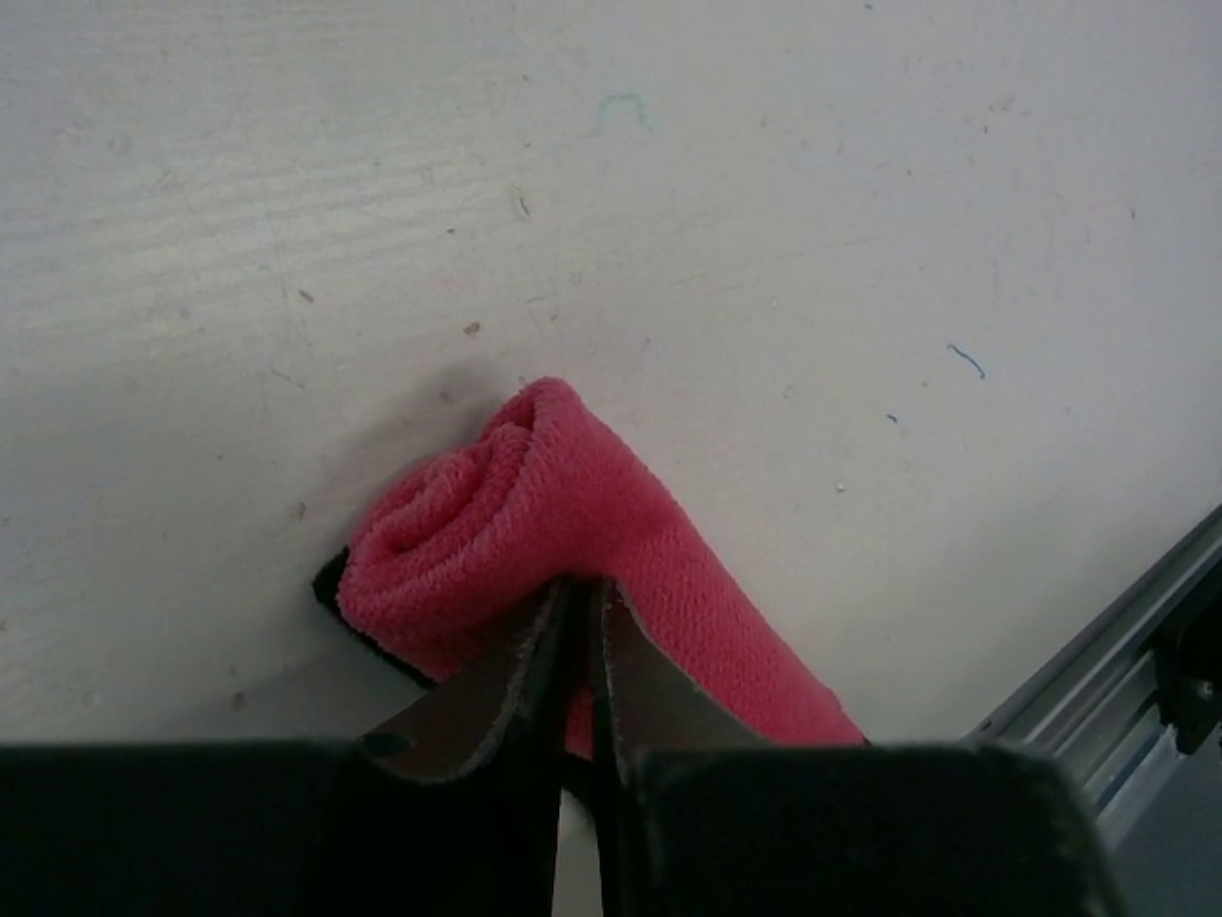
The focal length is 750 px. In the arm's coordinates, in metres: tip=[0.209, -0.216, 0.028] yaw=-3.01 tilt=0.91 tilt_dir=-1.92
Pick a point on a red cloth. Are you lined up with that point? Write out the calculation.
Red cloth: at (545, 497)
Where the gripper would land if lowered vertically: (532, 567)
Gap right in the image: about -0.014 m
Gap up in the image: about 0.020 m
Image right, in the arm's axes = (cos(yaw), sin(yaw)) = (cos(-3.01), sin(-3.01)) = (-0.991, -0.131)
Image up, in the arm's axes = (-sin(yaw), cos(yaw)) = (0.131, -0.991)
Move = gap right * image right + gap up * image up = -0.014 * (-0.991, -0.131) + 0.020 * (0.131, -0.991) = (0.016, -0.018) m
Goal = tip + move = (0.209, -0.216) + (0.016, -0.018) = (0.225, -0.234) m
Distance to move = sqrt(0.016^2 + (-0.018)^2) = 0.024 m
Lined up (within 0.02 m)? 0.024 >= 0.02, so no
